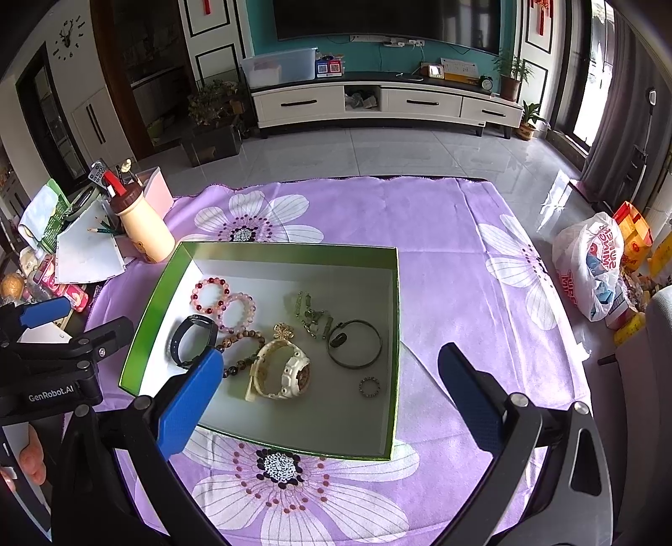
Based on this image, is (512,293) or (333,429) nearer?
(333,429)

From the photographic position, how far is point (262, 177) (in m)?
1.342

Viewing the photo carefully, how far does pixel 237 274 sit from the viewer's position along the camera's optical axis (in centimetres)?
34.2

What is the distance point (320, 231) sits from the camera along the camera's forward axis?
395mm

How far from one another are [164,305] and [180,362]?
0.073m

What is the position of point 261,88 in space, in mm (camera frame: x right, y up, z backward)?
(-462, 1201, -1328)

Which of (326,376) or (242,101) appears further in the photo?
(242,101)

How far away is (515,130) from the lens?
5.198ft

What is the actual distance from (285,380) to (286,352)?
55 mm

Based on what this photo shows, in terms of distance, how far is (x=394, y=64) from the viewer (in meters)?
1.418

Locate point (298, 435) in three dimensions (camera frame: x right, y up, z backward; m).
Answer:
(-0.034, -0.164, -0.223)

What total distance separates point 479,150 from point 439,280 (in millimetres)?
1685

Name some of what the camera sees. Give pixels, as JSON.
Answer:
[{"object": "black band", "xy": [193, 339]}]

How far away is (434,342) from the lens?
0.902 feet

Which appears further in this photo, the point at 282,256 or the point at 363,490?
the point at 282,256

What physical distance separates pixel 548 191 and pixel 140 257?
2042mm

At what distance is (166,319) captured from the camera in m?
0.275

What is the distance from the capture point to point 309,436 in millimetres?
222
